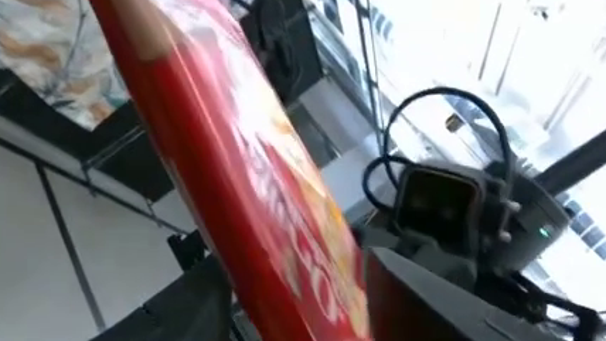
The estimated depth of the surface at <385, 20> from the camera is 378 cm.
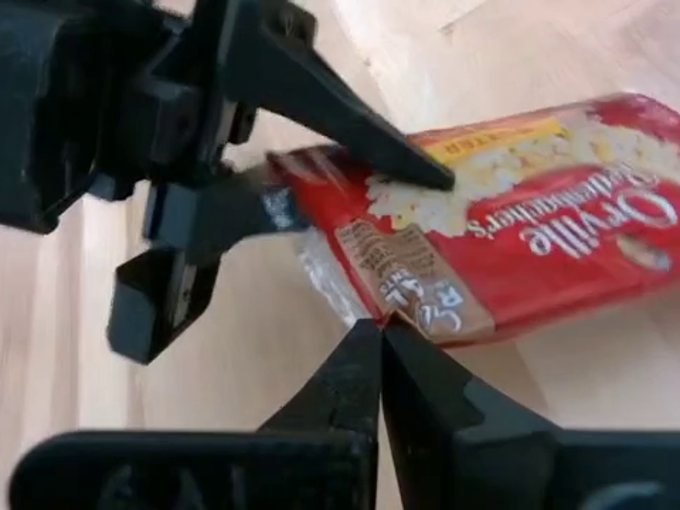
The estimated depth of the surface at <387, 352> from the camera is 9 cm.
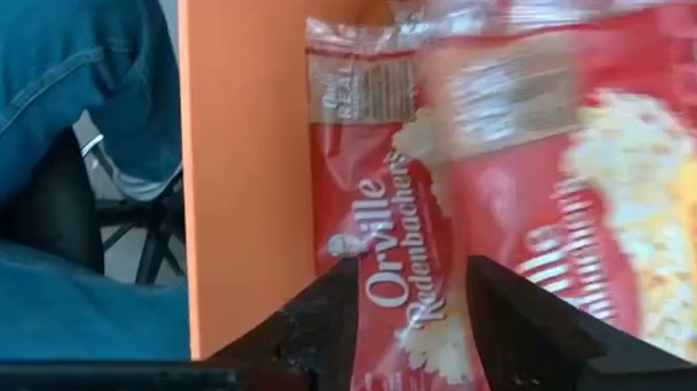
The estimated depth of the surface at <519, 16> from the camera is 14 cm.
